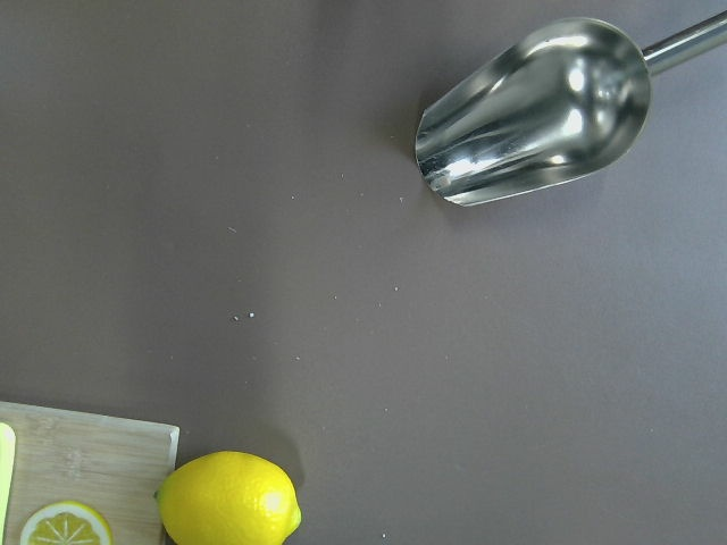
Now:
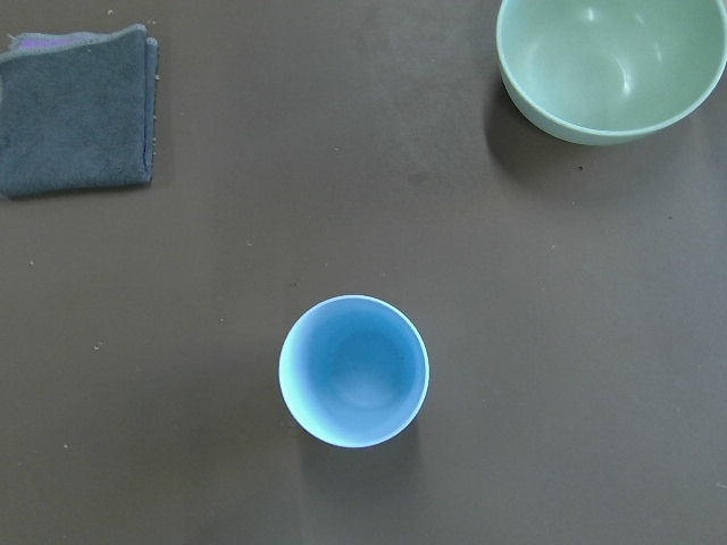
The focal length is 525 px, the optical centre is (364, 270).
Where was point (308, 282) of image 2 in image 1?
out of view
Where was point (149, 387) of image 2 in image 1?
out of view
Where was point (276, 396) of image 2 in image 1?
out of view
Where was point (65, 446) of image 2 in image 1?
out of view
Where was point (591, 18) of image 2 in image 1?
out of view
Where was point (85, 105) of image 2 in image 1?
out of view
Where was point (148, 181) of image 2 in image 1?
out of view
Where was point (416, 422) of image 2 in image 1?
out of view
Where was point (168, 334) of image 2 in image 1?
out of view
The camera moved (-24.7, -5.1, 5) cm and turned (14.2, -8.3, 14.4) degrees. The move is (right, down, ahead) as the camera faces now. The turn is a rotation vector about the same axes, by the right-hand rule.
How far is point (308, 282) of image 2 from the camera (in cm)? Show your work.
In image 1: out of view, so can't triangulate
Depth by eye ≈ 36.4 cm
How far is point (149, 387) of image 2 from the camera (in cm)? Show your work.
In image 1: out of view, so can't triangulate
Depth by eye ≈ 36.2 cm
